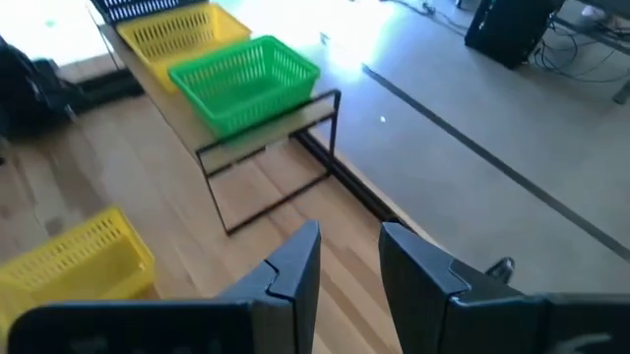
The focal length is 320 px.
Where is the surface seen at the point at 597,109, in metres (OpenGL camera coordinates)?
(1.947, 0.480, -2.233)

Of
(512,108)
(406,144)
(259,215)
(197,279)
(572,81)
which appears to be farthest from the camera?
(572,81)

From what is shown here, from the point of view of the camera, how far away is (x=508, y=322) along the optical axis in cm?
4.4

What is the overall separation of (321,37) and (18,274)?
252.7 cm

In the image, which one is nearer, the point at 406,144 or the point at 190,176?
the point at 190,176

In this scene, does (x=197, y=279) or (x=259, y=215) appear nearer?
(x=197, y=279)

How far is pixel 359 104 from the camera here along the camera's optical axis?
2049mm

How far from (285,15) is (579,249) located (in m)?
2.63

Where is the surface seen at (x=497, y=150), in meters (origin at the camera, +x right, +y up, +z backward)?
(1.046, 0.158, -1.885)

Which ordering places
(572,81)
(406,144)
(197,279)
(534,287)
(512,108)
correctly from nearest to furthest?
1. (197,279)
2. (534,287)
3. (406,144)
4. (512,108)
5. (572,81)

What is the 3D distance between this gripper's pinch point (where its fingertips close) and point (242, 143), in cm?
29.8

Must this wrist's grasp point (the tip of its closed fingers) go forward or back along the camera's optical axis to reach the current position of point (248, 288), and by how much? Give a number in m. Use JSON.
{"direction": "back", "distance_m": 0.048}

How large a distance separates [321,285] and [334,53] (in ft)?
7.41

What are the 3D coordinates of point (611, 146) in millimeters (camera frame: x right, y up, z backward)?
(1837, 199, -2001)

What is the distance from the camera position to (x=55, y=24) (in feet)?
2.57

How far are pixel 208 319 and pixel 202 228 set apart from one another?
48.4 cm

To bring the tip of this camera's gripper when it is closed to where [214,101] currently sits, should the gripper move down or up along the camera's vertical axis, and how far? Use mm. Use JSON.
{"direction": "up", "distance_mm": 123}

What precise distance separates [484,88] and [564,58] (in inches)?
34.53

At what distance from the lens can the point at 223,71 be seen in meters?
0.43

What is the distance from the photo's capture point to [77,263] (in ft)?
1.39

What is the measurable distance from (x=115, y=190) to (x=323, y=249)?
13.72 inches

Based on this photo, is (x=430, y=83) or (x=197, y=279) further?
(x=430, y=83)

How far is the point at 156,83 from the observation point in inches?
18.05

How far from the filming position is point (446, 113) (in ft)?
6.78

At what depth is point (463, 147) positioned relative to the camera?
6.167ft

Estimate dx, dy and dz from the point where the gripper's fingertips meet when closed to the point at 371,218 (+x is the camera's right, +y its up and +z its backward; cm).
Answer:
(7.1, -4.8, -41.0)

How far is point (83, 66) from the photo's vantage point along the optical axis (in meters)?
0.69
